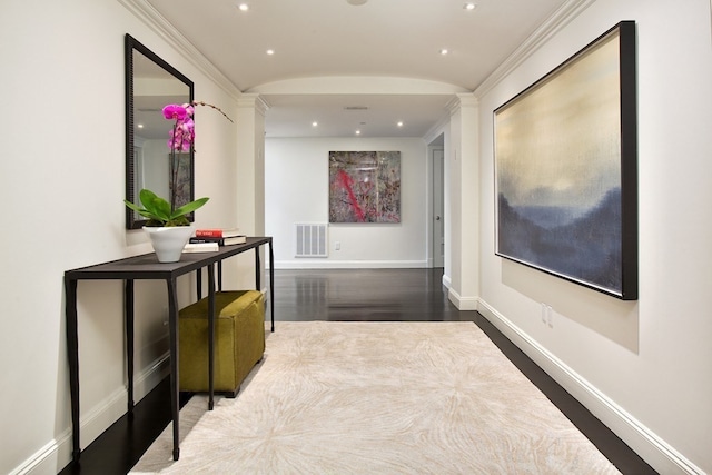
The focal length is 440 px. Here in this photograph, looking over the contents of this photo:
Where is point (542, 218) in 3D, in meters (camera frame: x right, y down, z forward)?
(1.20, -0.12, 2.86)

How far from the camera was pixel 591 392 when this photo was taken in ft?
7.65

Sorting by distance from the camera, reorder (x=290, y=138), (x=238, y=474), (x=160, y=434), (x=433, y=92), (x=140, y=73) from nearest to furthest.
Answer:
(x=238, y=474), (x=160, y=434), (x=140, y=73), (x=433, y=92), (x=290, y=138)

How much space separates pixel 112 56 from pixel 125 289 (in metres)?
1.21

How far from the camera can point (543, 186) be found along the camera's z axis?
2.83 metres

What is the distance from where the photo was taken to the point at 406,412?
2.31 metres

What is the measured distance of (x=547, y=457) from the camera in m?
1.86

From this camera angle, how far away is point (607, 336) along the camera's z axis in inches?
86.4

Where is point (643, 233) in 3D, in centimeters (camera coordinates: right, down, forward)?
(125, -2, 192)

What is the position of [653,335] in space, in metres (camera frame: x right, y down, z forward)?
(1.25, 0.41, 1.86)

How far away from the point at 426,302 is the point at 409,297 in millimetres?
307

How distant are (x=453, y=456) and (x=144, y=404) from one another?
1713 mm

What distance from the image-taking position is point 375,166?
7.96 metres

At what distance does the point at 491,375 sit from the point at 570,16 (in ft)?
7.25

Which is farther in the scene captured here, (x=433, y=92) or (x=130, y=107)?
(x=433, y=92)

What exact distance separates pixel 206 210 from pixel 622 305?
3.00 metres

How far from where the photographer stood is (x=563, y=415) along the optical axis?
2.27 meters

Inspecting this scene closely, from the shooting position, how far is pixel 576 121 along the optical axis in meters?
2.38

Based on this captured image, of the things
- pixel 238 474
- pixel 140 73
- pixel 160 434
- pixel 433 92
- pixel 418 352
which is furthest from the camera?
pixel 433 92

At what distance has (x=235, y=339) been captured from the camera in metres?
2.47

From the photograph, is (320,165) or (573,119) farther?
(320,165)

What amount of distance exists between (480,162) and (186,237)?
328 cm

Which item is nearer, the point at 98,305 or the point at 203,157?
the point at 98,305
